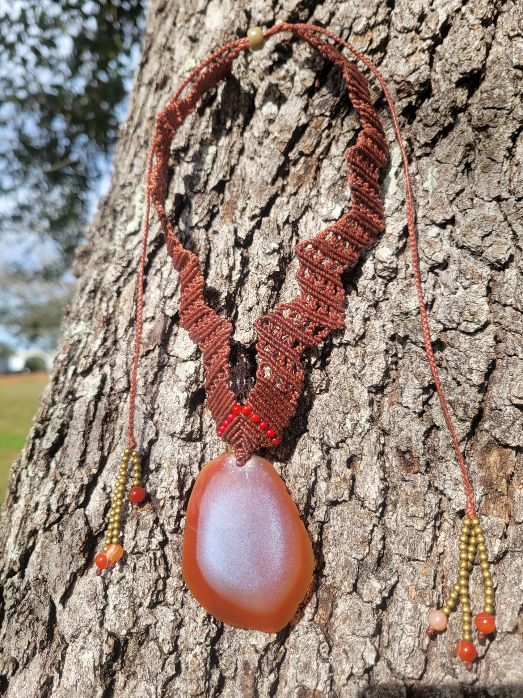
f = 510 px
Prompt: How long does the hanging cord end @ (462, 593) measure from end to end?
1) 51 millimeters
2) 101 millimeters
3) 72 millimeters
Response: 1

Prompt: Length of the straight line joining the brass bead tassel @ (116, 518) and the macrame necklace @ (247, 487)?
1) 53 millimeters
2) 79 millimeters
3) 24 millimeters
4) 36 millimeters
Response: 1

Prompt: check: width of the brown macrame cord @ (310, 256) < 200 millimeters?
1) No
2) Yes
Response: 2

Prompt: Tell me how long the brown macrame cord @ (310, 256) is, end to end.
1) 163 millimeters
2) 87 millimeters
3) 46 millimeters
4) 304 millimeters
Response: 1

